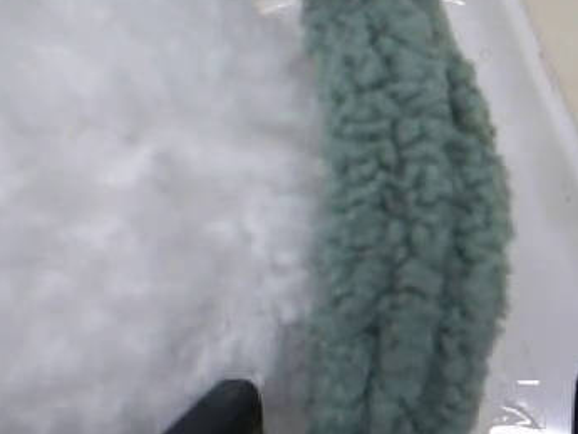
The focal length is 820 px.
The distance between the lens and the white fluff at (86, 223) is 12.4 cm.
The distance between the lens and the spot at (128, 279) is 12.4 cm.
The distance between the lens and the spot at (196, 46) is 12.7 cm.
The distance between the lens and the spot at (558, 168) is 29.1 cm.
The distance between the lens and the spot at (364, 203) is 11.8 cm.
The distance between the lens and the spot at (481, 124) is 12.6 cm.
